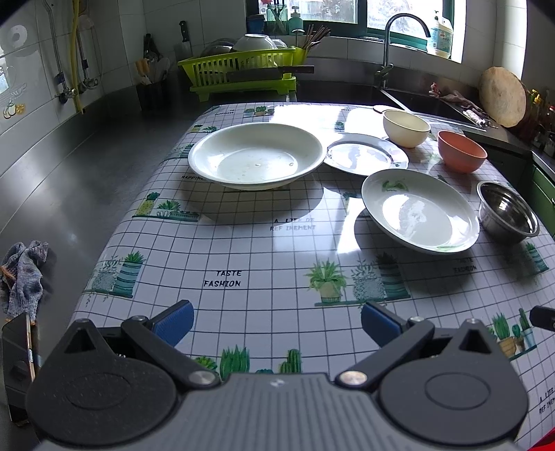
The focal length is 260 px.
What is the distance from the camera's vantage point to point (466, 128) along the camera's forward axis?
0.669 meters

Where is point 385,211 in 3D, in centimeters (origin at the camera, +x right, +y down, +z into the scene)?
(14.8, -3.9, 33.0)

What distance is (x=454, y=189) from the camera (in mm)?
322

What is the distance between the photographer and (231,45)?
779 millimetres

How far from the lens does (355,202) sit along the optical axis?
35.3 centimetres

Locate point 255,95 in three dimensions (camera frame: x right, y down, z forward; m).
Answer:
(-0.078, -0.522, 0.826)

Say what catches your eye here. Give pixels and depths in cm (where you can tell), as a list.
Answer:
- rag (24, 271)
- round board (503, 97)
- phone (17, 361)
- orange bowl (461, 151)
- large white deep plate (255, 155): 44.9 cm
- green dish rack (242, 86): 80.2 cm

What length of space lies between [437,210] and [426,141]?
0.297 m

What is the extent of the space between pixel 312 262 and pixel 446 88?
1.347 metres

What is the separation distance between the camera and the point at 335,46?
35.70 inches

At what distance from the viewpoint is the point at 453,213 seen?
1.030 ft

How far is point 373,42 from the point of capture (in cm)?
86.8

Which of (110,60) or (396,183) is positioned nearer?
(396,183)

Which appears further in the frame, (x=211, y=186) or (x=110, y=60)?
(x=110, y=60)

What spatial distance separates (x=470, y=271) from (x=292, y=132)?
378 millimetres

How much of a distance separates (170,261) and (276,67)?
0.768 meters

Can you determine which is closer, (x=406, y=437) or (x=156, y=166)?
(x=406, y=437)

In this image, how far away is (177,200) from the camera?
1.168 ft
